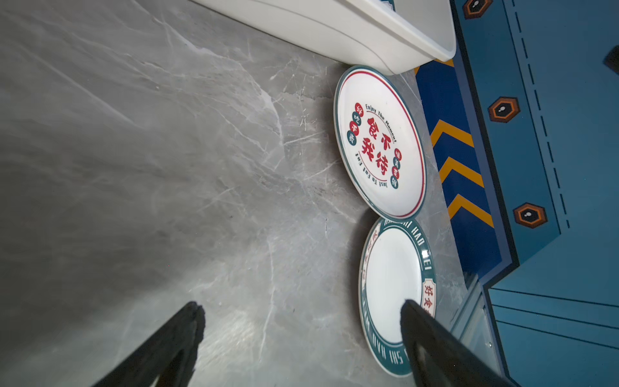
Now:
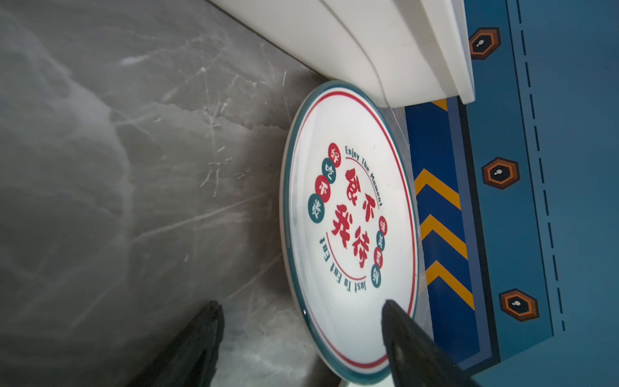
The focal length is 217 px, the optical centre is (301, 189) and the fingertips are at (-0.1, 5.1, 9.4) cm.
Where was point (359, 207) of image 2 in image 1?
[378, 141]
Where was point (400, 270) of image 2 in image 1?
[413, 183]
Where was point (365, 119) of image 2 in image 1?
[377, 86]
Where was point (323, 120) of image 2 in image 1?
[350, 89]
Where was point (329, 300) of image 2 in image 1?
[365, 184]
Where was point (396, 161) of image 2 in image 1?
[405, 112]
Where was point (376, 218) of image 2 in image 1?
[392, 149]
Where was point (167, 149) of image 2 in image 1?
[287, 110]
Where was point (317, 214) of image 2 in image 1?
[352, 141]
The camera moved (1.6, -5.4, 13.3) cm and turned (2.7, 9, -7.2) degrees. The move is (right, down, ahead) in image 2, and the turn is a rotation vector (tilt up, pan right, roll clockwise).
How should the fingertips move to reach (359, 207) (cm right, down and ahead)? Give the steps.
Match in image 1: (378, 141)
Lens distortion: small, but non-square pixels can throw off triangulation
Depth by eye ≈ 19.4 cm
Right of the camera = (x − centre x) × depth ÷ focal length = (359 − 301) × 19.4 ÷ 217 = 5.2 cm
Down from the camera = (y − centre y) × depth ÷ focal length = (207 − 189) × 19.4 ÷ 217 = 1.6 cm
Offset = (right, down, depth) − fingertips = (5.2, 1.6, 19.4) − (-0.1, 5.1, 9.4) = (5.3, -3.5, 10.0) cm
Between the fingers? no
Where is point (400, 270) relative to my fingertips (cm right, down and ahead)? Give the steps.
Match in image 1: (413, 183)
Lens distortion: small, but non-square pixels can throw off triangulation
Depth by eye ≈ 22.1 cm
Right of the camera ≈ 10.1 cm
Down from the camera ≈ 7.7 cm
Offset = (right, down, depth) − fingertips = (10.1, 7.7, 22.1) − (-0.1, 5.1, 9.4) = (10.2, 2.6, 12.7) cm
Between the fingers? no
